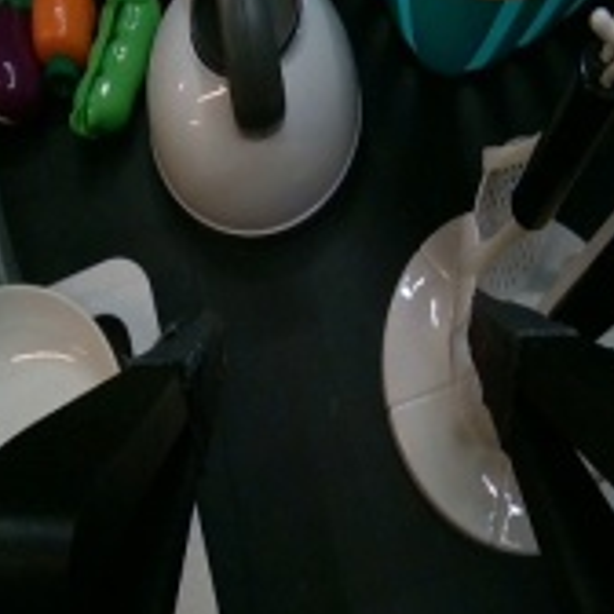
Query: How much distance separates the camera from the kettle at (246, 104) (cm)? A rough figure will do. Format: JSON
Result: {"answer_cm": 25}
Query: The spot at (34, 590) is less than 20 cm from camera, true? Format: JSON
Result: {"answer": true}
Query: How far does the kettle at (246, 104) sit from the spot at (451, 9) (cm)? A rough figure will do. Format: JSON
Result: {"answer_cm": 11}
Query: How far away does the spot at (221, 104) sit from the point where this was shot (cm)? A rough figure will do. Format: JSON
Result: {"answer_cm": 27}
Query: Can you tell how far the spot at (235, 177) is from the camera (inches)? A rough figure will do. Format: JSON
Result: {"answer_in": 11}
